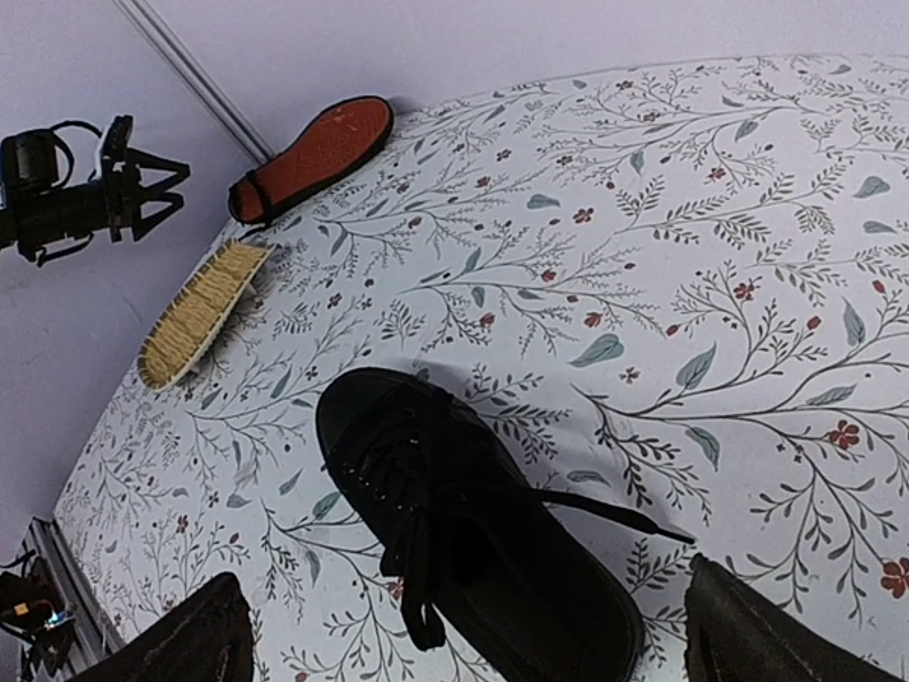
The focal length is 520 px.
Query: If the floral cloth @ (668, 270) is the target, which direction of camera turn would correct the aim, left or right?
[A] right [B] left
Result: [A]
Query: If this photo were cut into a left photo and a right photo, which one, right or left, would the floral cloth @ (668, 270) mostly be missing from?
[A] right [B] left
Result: [B]
